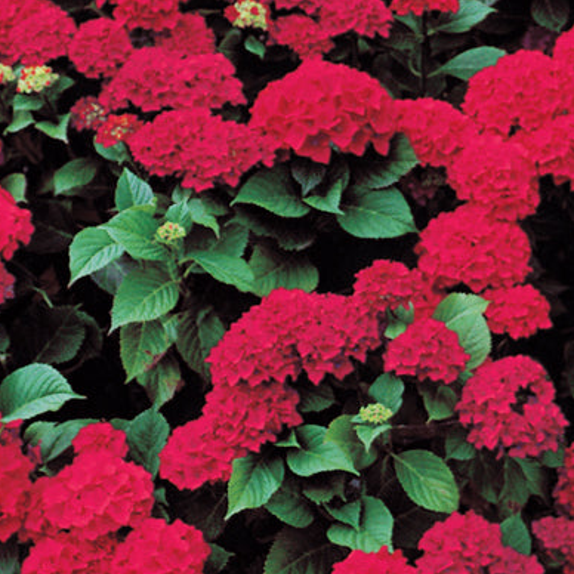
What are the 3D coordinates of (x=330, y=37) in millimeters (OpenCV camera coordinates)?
(76, -428, 2173)

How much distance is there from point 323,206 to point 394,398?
34 centimetres

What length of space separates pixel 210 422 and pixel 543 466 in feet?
1.99

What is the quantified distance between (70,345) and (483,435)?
69 centimetres

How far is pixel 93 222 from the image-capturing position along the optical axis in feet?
7.07

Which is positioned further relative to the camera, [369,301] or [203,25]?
[203,25]

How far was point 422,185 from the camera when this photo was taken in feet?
7.05

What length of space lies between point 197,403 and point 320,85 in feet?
1.82

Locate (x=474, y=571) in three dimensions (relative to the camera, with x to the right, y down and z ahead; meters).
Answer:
(0.27, 0.40, 1.76)

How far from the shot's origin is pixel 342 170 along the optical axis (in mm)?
2047

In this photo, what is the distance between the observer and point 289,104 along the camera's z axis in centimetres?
197

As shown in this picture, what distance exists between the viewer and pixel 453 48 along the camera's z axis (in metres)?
2.41

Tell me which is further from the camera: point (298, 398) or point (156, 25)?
point (156, 25)

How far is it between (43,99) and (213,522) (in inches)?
30.6

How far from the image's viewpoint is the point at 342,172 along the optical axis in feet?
6.71

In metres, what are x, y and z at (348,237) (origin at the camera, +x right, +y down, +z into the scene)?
(0.11, -0.09, 2.19)

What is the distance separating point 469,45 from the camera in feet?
8.03

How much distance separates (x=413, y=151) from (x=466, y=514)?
61cm

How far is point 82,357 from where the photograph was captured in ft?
6.90

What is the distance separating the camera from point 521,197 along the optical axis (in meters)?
2.02
